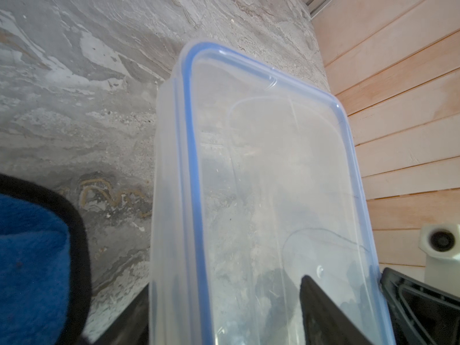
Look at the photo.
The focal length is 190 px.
Give the straight-line distance between the blue cloth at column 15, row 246 and the tool tip. Use cm. Number only.
=> 9.2
